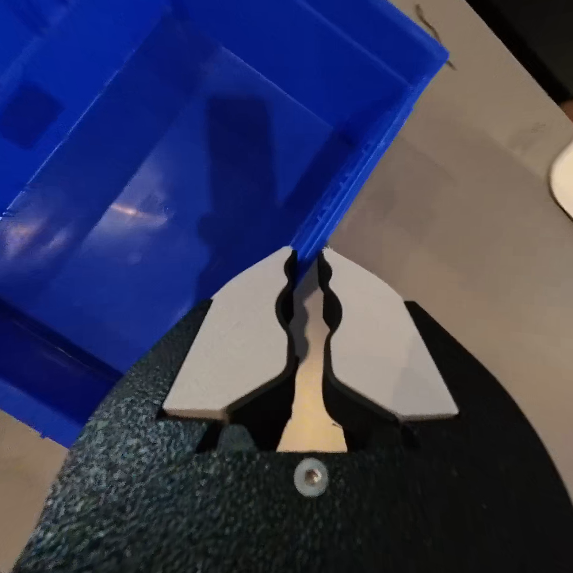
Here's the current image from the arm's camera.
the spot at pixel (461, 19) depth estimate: 0.237 metres.
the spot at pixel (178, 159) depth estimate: 0.230 metres.
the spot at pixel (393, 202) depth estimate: 0.240 metres.
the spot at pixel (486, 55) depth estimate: 0.239 metres.
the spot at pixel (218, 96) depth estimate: 0.228 metres.
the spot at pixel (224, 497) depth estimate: 0.050 metres.
